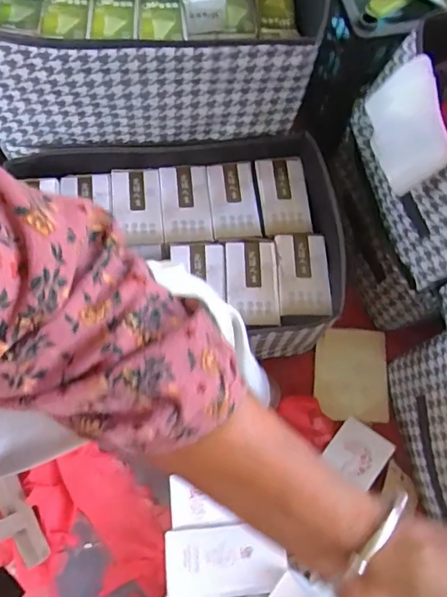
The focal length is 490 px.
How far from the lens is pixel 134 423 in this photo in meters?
0.232

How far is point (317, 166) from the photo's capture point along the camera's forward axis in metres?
0.681

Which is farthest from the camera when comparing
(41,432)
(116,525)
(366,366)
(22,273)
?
(366,366)

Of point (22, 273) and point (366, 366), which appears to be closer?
point (22, 273)

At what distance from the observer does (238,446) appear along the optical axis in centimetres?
23.9

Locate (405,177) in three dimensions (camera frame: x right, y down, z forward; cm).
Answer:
(19.4, -13.0, 52.3)

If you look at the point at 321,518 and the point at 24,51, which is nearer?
the point at 321,518

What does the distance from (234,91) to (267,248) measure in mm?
205

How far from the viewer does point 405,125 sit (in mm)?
526

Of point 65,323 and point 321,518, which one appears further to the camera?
point 321,518

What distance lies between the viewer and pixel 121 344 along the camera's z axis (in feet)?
0.741

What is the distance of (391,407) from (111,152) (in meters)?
0.550

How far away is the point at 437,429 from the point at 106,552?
1.538ft

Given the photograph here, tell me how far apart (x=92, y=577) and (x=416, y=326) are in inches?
22.91

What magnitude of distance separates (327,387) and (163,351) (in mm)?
552

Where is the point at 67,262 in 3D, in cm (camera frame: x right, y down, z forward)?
(-6.8, -1.6, 21.1)

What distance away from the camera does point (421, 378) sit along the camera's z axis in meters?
0.655

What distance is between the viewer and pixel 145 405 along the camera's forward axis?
0.235 metres

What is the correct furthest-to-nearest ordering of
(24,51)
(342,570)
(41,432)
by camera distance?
(24,51) → (41,432) → (342,570)

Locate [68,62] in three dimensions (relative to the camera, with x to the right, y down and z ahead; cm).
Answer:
(-16.4, -25.1, 51.2)

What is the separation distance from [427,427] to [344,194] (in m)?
0.363

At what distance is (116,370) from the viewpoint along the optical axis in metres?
0.220

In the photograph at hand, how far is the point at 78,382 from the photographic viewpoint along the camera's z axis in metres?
0.222
